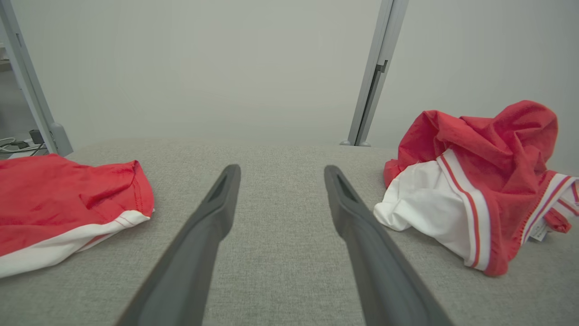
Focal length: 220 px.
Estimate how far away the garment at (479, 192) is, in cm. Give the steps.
Physical size: about 16.5 cm
Edges: (451, 250), (524, 101)
Apparent size = sqrt((524 - 451)^2 + (250 - 101)^2) = 166 px
Distance = focal length * physical size / apparent size = 220 * 16.5 / 166 = 21.9 cm
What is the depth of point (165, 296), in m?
0.054
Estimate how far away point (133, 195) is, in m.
0.247
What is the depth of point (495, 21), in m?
0.583
